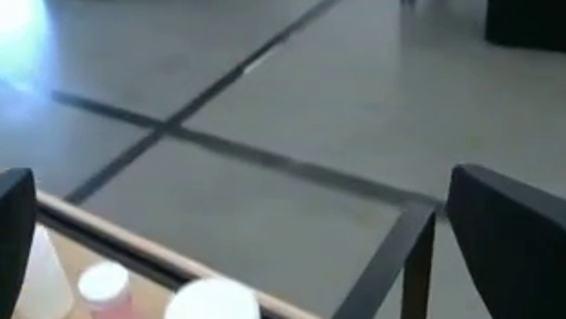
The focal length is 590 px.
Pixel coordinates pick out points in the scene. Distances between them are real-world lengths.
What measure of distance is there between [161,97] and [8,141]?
2.163 ft

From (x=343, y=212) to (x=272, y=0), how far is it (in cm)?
180.9

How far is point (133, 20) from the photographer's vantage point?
322.6cm

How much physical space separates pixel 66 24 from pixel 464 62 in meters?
2.152

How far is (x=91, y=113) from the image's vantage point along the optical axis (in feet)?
7.956

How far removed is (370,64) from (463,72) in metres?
0.375

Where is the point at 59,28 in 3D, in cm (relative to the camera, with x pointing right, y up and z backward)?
(-128.6, 74.9, -320.1)

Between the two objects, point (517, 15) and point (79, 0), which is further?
point (79, 0)

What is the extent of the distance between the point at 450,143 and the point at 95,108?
142.0cm

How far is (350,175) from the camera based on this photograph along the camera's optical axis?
1.981 m

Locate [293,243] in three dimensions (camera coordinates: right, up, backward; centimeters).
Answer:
(2.3, -23.5, -173.1)

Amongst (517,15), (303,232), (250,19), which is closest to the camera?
(303,232)

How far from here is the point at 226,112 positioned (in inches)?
93.46

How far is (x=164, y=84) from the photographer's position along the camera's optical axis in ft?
8.512

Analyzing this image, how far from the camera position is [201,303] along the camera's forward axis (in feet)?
1.007

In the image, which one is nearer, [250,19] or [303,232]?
[303,232]

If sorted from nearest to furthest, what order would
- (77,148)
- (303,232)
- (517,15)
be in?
(303,232), (77,148), (517,15)

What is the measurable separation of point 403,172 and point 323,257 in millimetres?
473

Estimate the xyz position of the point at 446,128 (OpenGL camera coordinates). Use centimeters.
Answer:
(57.0, 11.5, -219.1)

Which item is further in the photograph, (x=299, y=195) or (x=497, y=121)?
(x=497, y=121)

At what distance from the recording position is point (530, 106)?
2284 millimetres

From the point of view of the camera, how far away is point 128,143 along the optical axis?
7.274 feet

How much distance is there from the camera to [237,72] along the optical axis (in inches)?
104.13
